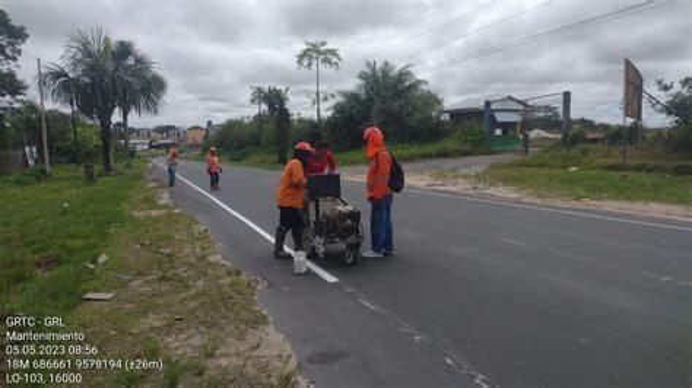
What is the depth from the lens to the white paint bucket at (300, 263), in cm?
752.7
